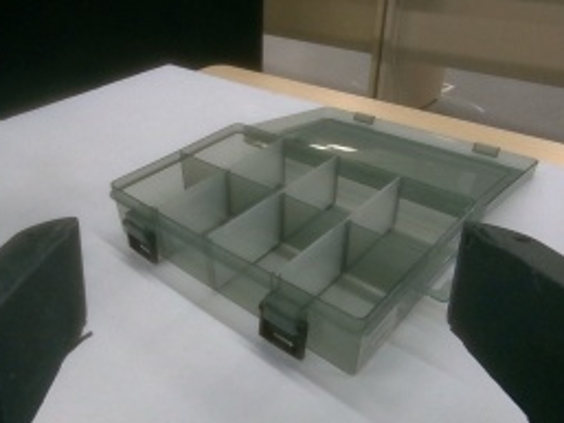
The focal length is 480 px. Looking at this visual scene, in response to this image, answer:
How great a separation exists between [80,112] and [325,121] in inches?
11.11

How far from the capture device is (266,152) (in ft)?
1.18

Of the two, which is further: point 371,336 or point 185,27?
point 185,27

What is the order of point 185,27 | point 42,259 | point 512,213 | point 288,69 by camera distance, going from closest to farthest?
point 42,259, point 512,213, point 185,27, point 288,69

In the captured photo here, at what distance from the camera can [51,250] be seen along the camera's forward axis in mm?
75

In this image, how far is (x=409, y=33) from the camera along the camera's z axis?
5.564ft

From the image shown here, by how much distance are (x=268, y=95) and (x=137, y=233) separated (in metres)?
0.33

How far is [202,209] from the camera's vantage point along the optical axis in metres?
0.32

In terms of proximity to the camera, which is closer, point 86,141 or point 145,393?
point 145,393

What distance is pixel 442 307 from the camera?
0.929ft

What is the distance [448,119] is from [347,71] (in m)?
2.10

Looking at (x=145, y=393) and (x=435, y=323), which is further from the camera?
(x=435, y=323)

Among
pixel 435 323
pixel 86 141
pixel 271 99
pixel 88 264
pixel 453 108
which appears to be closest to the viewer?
pixel 435 323

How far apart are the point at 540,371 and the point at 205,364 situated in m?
0.19

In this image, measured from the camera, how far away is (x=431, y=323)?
0.896ft

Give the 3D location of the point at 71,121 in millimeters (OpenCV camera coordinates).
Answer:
(-237, -101, 511)

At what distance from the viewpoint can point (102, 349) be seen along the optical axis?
247 mm

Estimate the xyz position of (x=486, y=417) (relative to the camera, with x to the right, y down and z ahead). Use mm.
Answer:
(90, 92, 225)

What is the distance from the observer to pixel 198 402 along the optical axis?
0.732 ft

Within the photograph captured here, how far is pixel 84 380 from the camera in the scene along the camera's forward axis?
0.753ft

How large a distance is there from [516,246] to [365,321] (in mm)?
135

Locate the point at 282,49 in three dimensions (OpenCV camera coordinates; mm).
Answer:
(-7, -935, 2762)

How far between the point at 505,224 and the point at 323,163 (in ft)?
0.44
